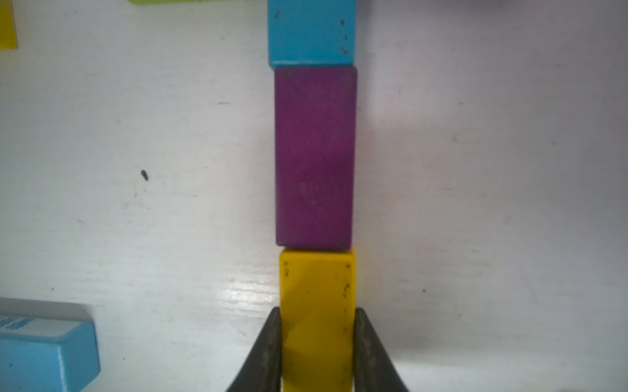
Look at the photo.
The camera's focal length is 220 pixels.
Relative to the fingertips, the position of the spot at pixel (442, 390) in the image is lower.
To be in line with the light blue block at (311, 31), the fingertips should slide 0.2cm left.
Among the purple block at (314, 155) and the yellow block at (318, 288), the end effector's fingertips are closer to the yellow block.
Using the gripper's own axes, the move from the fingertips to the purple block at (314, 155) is 0.1cm left, 6.5cm up and 1.1cm forward.
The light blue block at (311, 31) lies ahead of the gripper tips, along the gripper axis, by 2.4cm.
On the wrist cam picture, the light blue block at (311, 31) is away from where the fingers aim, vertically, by 10.0cm up.
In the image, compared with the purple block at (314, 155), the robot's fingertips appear lower.
